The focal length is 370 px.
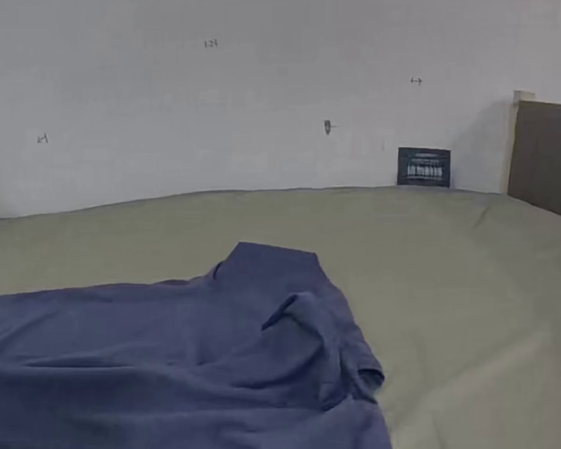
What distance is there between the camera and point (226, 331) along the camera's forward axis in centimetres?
38.9

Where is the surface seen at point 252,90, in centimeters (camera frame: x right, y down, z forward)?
(-8.5, -41.1, 109.8)

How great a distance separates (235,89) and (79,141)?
21.71 inches

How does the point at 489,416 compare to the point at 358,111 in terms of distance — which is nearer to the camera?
the point at 489,416

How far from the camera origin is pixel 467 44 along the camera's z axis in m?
1.004

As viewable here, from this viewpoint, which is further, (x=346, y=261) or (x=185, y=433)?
(x=346, y=261)

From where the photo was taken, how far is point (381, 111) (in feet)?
3.606

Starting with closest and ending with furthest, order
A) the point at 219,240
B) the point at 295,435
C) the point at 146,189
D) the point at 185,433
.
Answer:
the point at 295,435 → the point at 185,433 → the point at 219,240 → the point at 146,189

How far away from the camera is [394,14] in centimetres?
100.0

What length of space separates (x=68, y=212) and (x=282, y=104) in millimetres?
763

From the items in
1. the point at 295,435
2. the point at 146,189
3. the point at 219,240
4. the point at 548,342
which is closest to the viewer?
the point at 295,435

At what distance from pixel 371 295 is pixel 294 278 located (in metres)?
0.104

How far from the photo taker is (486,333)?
14.65 inches

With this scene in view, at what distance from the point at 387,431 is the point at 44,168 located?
137.6cm

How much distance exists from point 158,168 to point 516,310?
107.5 centimetres

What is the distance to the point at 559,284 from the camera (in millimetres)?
456

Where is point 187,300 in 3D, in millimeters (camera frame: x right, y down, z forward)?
(-119, 93, 456)

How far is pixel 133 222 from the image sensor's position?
88.5cm

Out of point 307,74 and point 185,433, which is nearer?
point 185,433

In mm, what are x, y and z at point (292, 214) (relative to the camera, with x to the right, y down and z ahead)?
(27, -24, 847)

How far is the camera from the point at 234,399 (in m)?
0.290

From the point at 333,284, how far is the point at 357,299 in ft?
0.126

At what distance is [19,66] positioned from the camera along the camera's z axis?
42.08 inches
